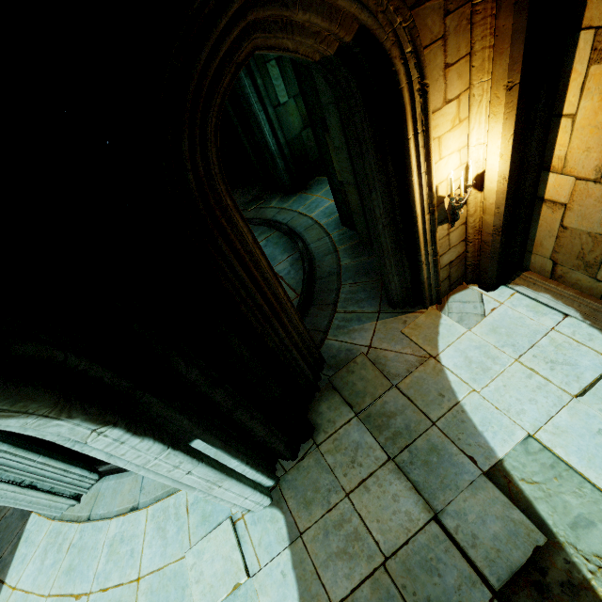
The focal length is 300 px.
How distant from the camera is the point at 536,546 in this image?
3199mm

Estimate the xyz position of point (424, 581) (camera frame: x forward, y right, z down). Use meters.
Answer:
(3.35, 1.38, 3.12)

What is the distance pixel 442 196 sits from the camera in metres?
4.34

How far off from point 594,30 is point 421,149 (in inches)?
68.5

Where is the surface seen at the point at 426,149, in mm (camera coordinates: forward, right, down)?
(3727, 1555, -1881)

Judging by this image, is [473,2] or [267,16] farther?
[473,2]

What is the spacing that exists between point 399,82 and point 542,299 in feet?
13.6

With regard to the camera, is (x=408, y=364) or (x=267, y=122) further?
(x=267, y=122)

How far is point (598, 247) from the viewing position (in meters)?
4.05

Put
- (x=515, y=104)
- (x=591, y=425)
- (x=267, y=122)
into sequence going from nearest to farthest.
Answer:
(x=515, y=104) < (x=591, y=425) < (x=267, y=122)

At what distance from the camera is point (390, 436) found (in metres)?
4.47

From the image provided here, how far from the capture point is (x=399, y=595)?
10.9 ft

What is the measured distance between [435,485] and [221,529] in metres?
3.10

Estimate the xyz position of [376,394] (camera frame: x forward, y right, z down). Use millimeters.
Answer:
(4938, 1242, 1535)

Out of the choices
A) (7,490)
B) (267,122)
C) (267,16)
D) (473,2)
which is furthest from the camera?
(267,122)

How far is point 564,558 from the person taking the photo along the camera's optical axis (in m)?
3.15

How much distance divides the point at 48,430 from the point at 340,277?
5.95 meters

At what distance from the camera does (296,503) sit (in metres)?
4.33

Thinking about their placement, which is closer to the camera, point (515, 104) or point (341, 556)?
point (515, 104)

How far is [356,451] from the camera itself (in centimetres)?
449

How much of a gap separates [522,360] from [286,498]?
4059 millimetres

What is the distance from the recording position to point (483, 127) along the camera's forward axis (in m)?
3.79

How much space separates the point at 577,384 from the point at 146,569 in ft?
21.9
